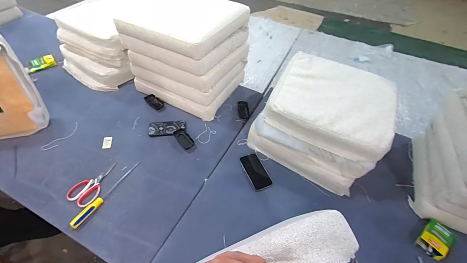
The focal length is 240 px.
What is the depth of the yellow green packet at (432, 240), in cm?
78.4
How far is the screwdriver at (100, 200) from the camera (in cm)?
86.6
